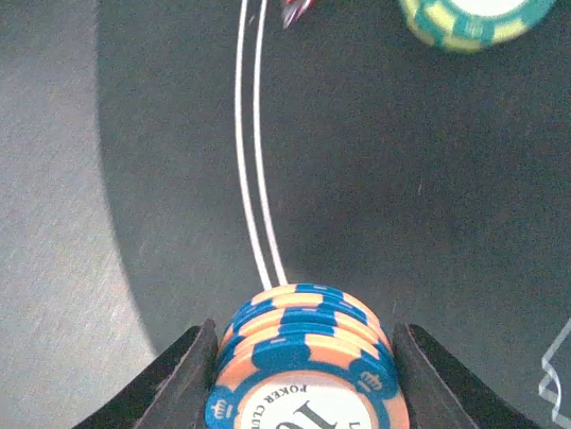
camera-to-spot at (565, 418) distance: 0.141 meters
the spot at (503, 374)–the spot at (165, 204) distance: 0.126 meters
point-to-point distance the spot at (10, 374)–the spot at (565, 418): 0.194 meters
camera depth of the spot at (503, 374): 0.139 meters
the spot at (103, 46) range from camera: 0.125 meters
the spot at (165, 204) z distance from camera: 0.133 meters
